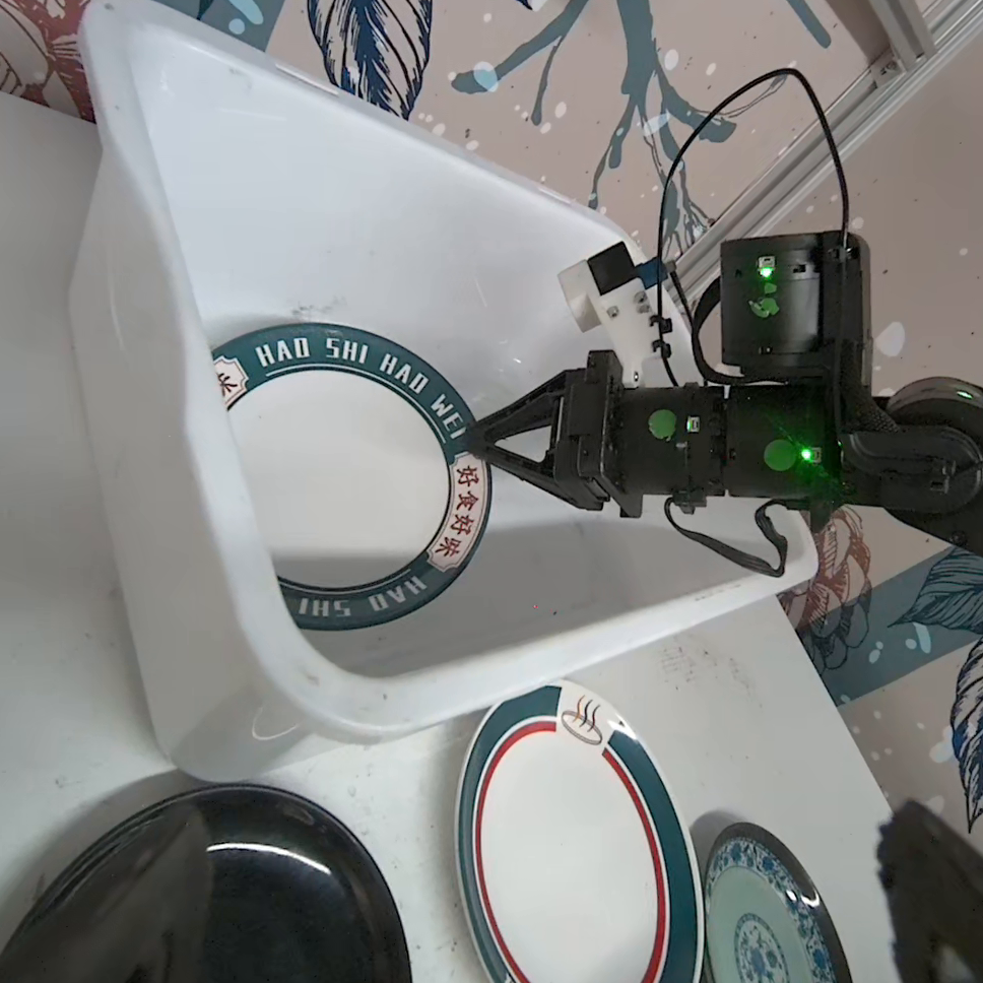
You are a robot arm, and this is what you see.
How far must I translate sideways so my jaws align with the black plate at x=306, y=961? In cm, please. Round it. 9 centimetres left to line up with the black plate at x=306, y=961.
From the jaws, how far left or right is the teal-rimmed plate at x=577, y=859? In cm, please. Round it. Should be 2 centimetres right.
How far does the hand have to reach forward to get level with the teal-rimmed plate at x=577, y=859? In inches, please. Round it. That'd be 7 inches.
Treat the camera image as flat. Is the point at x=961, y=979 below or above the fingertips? In the camera image, the point at x=961, y=979 is below the fingertips.
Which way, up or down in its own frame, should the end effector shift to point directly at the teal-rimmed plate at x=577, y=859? In the end effector's frame, the vertical direction toward the teal-rimmed plate at x=577, y=859 is down.
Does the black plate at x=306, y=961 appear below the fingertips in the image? Yes.
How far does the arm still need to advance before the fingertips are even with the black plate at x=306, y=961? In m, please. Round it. The black plate at x=306, y=961 is 0.10 metres ahead.
